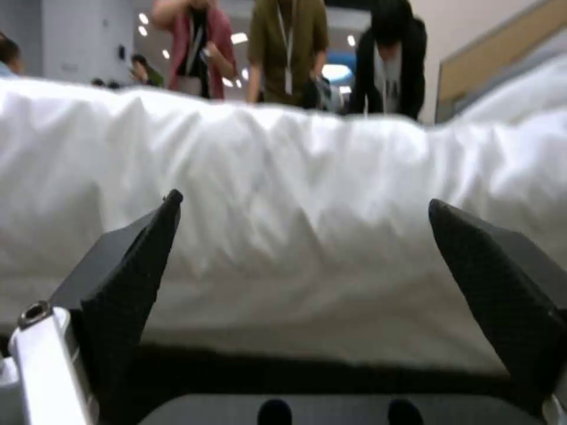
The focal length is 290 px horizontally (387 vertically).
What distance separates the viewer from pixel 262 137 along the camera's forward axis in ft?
0.944

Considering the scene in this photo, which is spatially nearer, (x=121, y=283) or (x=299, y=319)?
(x=121, y=283)

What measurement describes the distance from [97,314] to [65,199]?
10.51 inches

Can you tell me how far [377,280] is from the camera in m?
0.272

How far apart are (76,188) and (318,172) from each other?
0.238 meters

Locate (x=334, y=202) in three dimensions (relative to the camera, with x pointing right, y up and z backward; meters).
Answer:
(0.047, 0.007, -0.272)

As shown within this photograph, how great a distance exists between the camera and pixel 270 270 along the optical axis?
271 mm

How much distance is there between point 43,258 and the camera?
0.279 metres

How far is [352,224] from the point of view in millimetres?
269

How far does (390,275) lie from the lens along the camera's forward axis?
0.271m

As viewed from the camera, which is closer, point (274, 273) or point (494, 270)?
point (494, 270)

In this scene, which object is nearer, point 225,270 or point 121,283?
point 121,283

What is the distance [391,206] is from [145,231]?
0.740ft

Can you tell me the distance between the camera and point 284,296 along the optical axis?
0.279 meters

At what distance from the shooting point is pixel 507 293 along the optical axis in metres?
0.081

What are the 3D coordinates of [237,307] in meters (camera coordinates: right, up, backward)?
(-0.046, -0.070, -0.283)

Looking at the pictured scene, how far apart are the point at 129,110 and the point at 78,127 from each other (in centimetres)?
5.2

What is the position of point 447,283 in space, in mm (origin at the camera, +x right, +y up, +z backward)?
(155, -50, -272)

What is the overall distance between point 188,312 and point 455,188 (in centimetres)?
27.1

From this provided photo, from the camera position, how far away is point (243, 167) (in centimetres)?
27.8

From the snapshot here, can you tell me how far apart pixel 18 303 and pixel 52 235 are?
66mm
